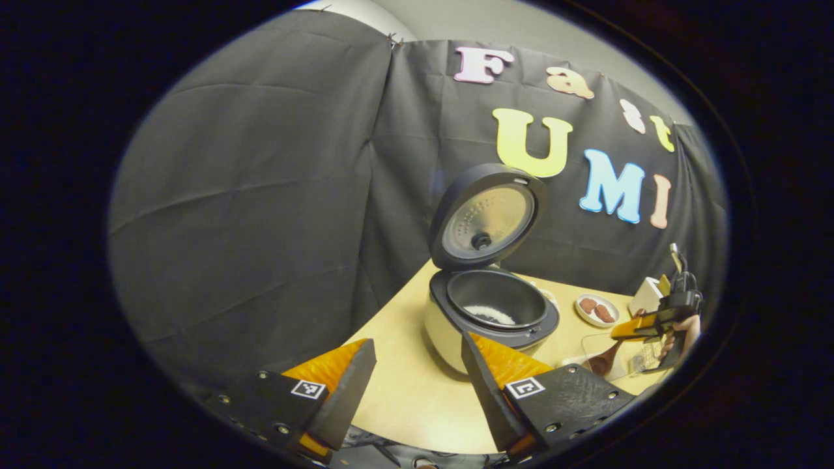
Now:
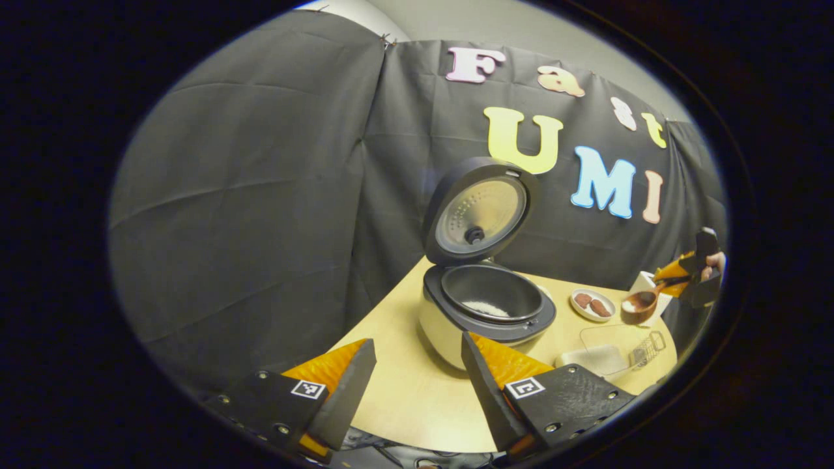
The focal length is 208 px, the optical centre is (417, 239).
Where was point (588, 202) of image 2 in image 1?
[596, 206]
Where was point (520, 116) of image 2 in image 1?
[529, 118]
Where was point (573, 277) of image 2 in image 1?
[579, 281]
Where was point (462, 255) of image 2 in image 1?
[468, 260]
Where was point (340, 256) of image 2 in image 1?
[347, 256]
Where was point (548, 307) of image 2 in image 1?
[552, 314]
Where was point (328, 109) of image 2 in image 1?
[336, 109]
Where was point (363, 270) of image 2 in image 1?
[370, 270]
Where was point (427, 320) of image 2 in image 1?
[431, 322]
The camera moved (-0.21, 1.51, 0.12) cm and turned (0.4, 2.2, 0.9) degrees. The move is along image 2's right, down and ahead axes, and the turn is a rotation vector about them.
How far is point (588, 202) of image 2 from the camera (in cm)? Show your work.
Match in image 1: (596, 206)
Lens distortion: too large to triangulate
Depth ≈ 67.0 cm
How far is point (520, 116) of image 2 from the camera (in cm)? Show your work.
Match in image 1: (529, 118)
Lens distortion: too large to triangulate
Depth ≈ 66.6 cm
